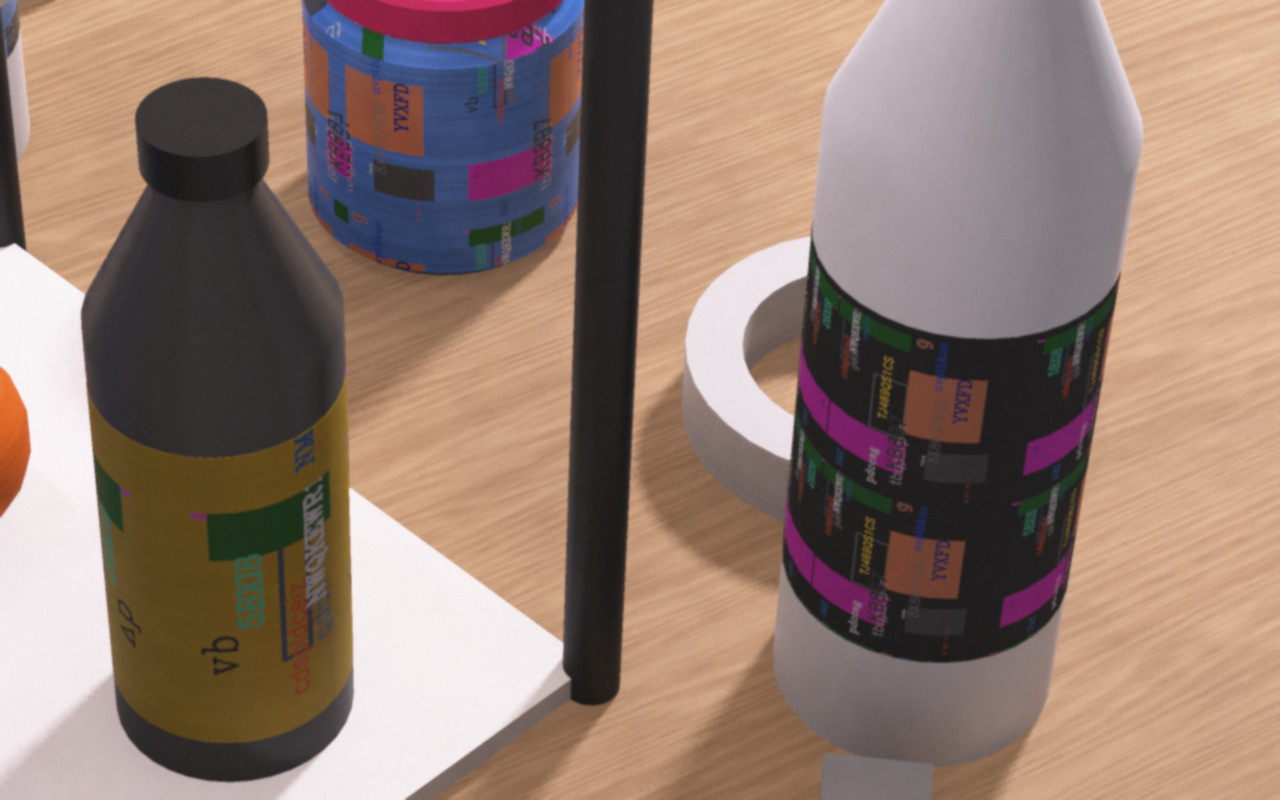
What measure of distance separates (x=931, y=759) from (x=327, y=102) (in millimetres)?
275

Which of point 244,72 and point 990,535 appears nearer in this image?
point 990,535

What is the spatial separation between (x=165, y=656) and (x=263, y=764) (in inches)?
1.75

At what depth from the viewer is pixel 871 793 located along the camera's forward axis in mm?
861

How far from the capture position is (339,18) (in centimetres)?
100.0

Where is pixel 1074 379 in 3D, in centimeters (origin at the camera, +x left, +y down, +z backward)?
(-10.5, -0.5, -82.8)

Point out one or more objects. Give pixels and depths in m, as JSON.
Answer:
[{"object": "bottle", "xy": [220, 452], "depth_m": 0.804}]

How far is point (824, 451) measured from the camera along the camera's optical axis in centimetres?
85.3

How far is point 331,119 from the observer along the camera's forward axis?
1.021 metres

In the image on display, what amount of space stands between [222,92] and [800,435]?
17.8 cm

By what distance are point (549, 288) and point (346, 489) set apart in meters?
0.211

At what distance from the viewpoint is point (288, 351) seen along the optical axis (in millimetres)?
797

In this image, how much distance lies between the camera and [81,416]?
3.224 feet

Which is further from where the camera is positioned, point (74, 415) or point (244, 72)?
point (244, 72)

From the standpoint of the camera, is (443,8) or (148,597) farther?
(443,8)

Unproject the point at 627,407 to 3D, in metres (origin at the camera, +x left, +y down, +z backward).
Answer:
(0.003, 0.002, -0.849)

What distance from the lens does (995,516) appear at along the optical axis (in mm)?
846

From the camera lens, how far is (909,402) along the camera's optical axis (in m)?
0.823
